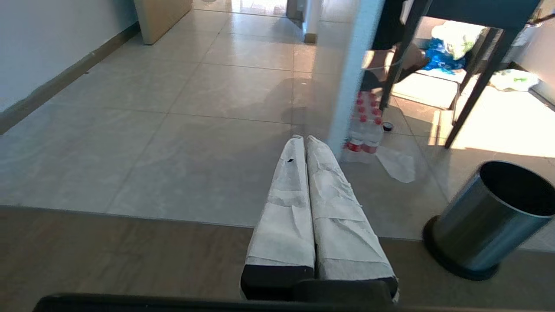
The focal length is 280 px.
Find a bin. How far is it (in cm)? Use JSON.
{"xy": [500, 209], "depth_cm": 69.8}
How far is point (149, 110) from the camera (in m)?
1.396
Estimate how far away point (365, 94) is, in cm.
124.5
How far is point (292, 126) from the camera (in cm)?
138.6
